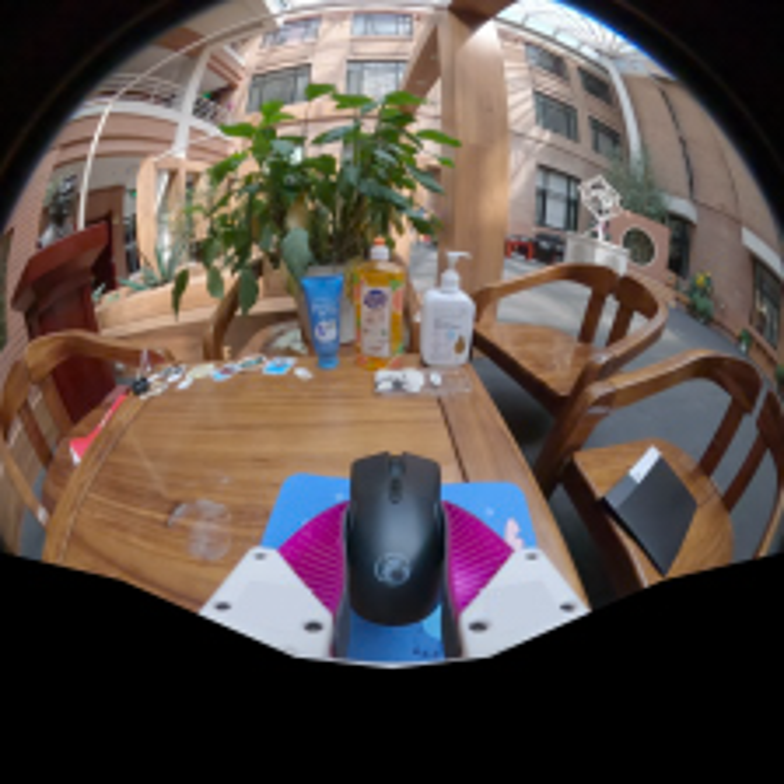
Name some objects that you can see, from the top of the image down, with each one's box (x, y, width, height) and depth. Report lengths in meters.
1. green potted plant: [192, 84, 266, 228]; 0.719 m
2. orange liquid soap bottle: [354, 238, 52, 133]; 0.455 m
3. white pump bottle: [420, 252, 56, 116]; 0.502 m
4. wooden chair: [472, 262, 196, 154]; 0.907 m
5. blue squeeze tube: [301, 276, 42, 92]; 0.469 m
6. blue mouse pad: [259, 472, 277, 190]; 0.285 m

